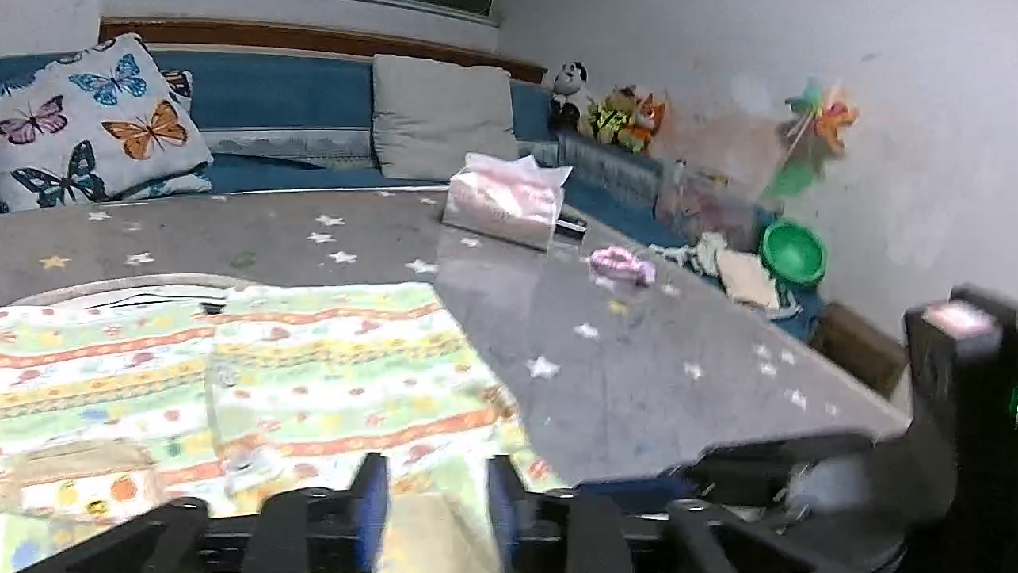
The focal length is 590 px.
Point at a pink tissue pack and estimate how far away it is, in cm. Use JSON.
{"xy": [514, 202], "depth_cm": 62.8}
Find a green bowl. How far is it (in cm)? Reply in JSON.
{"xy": [791, 252], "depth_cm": 176.2}
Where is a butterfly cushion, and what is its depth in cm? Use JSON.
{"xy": [97, 124], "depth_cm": 128.2}
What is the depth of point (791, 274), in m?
1.725
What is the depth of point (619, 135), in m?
2.352
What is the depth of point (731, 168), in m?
2.006
